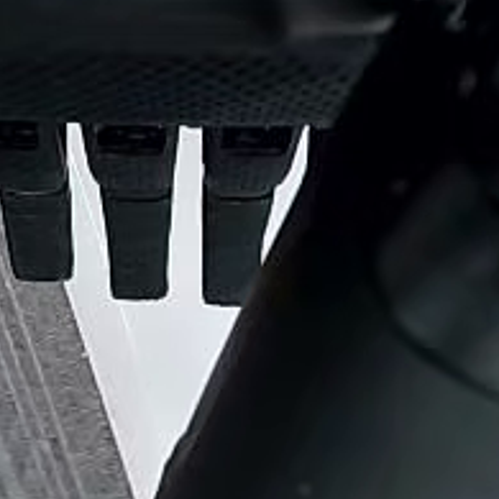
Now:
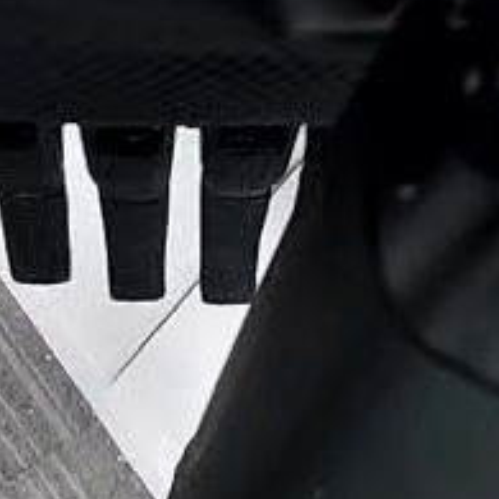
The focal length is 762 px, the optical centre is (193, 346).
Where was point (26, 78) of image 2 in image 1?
on the gripper
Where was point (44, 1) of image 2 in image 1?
on the gripper
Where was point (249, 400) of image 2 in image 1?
on the gripper
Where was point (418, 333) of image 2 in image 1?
on the gripper
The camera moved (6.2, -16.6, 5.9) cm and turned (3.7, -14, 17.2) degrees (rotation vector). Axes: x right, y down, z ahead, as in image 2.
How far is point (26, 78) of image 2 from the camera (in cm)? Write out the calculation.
Match in image 1: it moves with the camera, so can't triangulate
Depth: about 7.3 cm
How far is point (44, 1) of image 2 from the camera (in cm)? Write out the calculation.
Match in image 1: it moves with the camera, so can't triangulate
Depth: about 5.2 cm
